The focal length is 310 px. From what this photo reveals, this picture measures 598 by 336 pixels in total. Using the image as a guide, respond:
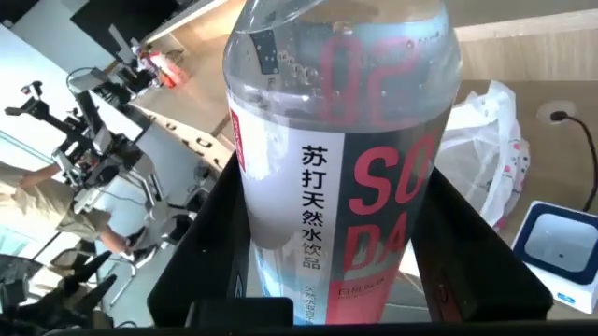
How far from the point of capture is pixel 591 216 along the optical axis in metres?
0.405

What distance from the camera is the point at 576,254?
15.29 inches

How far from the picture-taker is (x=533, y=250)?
0.417m

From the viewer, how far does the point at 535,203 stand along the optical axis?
0.451 meters

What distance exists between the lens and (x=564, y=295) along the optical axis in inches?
15.28

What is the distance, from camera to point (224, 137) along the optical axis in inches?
32.00

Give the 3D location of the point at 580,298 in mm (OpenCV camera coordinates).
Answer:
(348, 165, 373)

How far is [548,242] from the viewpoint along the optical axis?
0.413 meters

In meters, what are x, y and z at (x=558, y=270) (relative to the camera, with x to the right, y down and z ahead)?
(0.336, 0.136, 0.391)

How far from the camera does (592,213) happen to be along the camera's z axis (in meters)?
0.412

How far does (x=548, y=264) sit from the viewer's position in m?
0.399

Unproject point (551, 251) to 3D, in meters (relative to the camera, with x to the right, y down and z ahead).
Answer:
(0.340, 0.116, 0.405)
